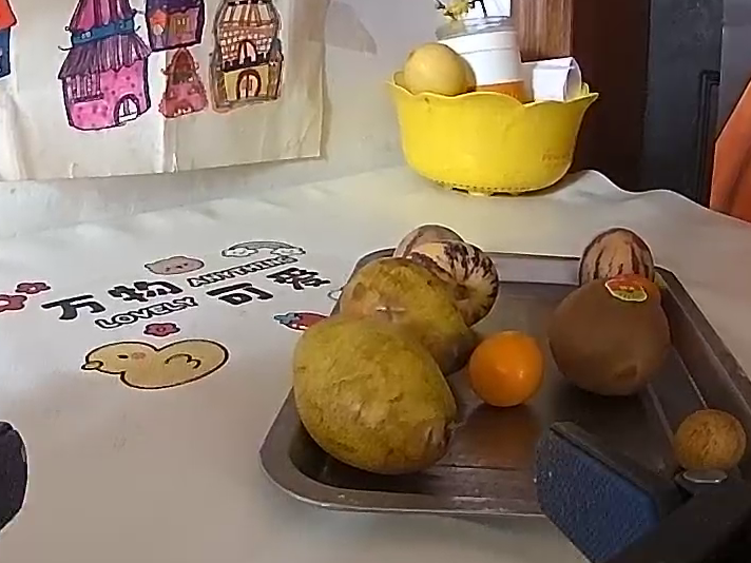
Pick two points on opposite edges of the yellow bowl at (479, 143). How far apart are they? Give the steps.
Physical size ≈ 16.8 cm
Opposite edges: (400, 131), (574, 145)
Size in pixels = √((574 - 400)² + (145 - 131)²) = 175 px
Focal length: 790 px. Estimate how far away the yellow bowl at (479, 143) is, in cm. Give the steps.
Distance = focal length × physical size / size in pixels = 790 × 16.8 / 175 = 75.8 cm
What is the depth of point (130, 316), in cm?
44.3
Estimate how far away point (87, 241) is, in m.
0.582
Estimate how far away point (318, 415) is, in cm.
28.0
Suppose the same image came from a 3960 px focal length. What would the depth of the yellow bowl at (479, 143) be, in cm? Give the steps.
Distance = focal length × physical size / size in pixels = 3960 × 16.8 / 175 = 380.2 cm
